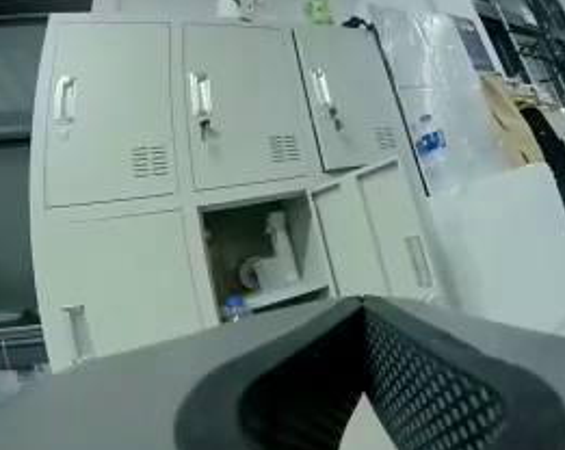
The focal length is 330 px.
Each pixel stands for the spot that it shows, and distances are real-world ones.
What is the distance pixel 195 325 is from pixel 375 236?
382mm

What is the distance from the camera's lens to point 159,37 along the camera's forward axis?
2.248 feet

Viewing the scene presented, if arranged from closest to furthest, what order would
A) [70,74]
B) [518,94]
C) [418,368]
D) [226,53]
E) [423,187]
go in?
1. [418,368]
2. [70,74]
3. [226,53]
4. [423,187]
5. [518,94]

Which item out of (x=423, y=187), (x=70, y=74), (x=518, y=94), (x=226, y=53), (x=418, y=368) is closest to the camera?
(x=418, y=368)

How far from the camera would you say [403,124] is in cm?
84.9

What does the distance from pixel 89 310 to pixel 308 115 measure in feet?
2.029

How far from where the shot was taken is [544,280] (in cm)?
78.1

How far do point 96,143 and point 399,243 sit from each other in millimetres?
623

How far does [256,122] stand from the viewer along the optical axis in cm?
73.3

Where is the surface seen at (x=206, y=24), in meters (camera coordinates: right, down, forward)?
(-0.211, -0.479, 0.721)

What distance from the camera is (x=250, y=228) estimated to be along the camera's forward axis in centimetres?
102.1

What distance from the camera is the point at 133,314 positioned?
24.41 inches

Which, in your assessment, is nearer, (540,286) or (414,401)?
(414,401)

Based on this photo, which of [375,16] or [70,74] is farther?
[375,16]

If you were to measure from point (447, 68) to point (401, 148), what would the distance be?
1.355ft

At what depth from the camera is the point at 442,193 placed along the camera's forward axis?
79.0 cm

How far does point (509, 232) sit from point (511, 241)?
0.025 metres

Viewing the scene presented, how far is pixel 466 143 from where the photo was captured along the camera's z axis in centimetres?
89.0

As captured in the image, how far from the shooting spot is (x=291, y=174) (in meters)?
0.743

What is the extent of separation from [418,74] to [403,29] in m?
0.185

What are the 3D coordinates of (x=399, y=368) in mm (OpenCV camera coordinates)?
(29, 39, 83)

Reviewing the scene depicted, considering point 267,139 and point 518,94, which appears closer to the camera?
point 267,139

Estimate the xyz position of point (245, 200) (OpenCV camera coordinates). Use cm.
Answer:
(-7.9, -5.1, 71.3)
